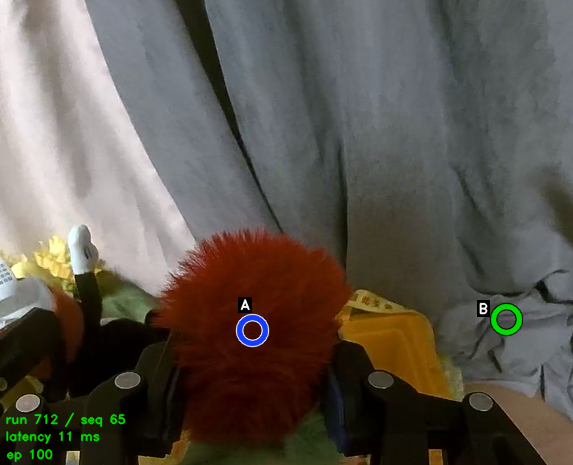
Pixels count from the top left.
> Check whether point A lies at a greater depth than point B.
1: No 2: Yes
1
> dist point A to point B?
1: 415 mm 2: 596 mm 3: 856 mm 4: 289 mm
1
